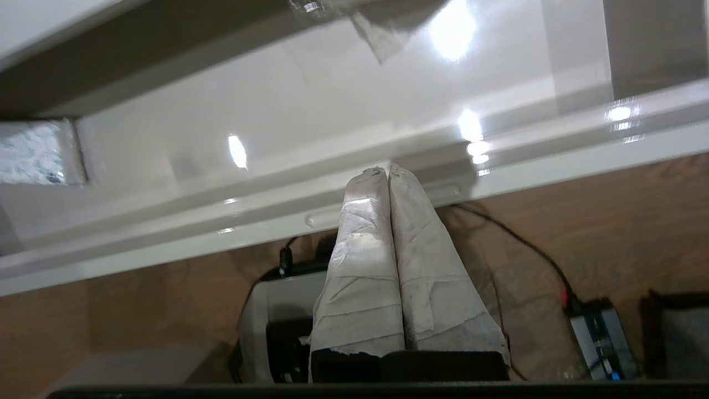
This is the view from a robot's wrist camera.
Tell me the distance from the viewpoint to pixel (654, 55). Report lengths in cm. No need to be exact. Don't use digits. Twenty-nine centimetres.
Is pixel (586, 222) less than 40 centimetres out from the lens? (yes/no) No.
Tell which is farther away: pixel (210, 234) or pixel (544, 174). Pixel (210, 234).
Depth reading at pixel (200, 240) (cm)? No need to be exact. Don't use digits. Thirty centimetres.
